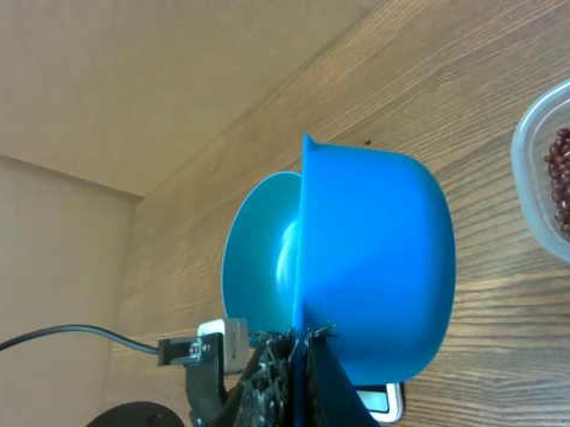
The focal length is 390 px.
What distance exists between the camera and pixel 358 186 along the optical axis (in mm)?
104

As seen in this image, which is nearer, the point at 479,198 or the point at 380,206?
the point at 380,206

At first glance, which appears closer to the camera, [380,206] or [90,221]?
[380,206]

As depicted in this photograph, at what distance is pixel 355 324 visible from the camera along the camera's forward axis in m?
0.094

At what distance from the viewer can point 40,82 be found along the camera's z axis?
2.159 ft

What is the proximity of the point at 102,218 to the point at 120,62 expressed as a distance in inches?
21.89

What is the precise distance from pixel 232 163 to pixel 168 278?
0.286m

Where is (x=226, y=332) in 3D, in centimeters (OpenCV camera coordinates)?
(-4.5, 9.2, 30.0)

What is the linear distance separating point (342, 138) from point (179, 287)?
1.472 ft

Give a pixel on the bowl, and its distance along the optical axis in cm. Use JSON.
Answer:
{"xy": [254, 261], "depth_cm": 43.8}

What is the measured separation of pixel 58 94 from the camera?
26.84 inches

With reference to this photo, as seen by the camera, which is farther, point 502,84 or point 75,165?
point 75,165

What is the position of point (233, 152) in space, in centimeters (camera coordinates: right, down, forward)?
(-9.3, -11.2, 70.9)

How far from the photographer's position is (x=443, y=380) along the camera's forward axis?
305mm

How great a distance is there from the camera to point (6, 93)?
2.244 feet

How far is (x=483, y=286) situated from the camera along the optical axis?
298 millimetres

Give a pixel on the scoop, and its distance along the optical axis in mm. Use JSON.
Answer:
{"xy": [373, 273], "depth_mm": 95}

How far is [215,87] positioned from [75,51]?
21.0cm

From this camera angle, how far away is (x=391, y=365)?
9.9 centimetres
